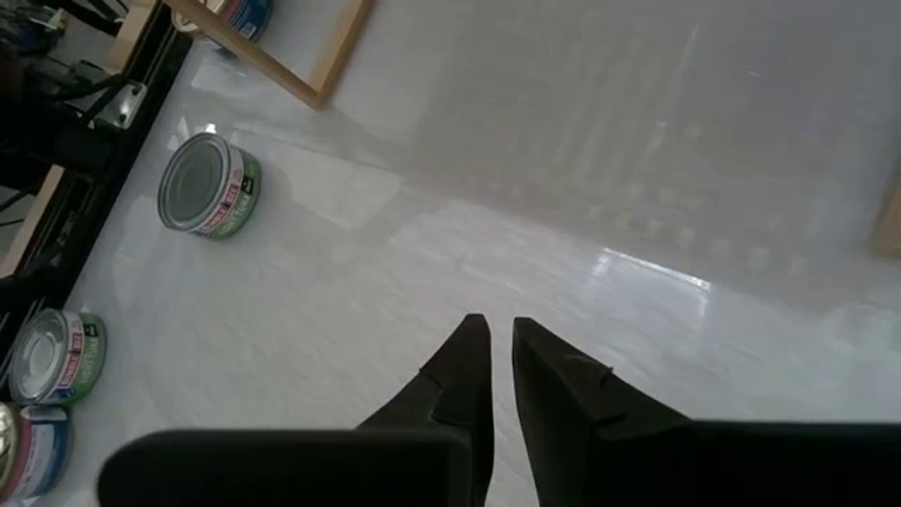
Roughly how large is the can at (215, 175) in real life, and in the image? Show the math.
Actual size ≈ 7.7 cm
Endpoints: (188, 232), (231, 145)
Size in the image = √((231 - 188)² + (232 - 145)²) = 97 px
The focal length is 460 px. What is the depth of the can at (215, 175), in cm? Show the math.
Distance = focal length · actual size / size in the image = 460 · 7.7 / 97 = 36.5 cm
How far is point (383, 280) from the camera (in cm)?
30.6
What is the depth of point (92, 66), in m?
0.532
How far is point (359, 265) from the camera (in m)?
0.318
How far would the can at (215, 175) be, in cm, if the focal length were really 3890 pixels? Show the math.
Distance = focal length · actual size / size in the image = 3890 · 7.7 / 97 = 308.8 cm
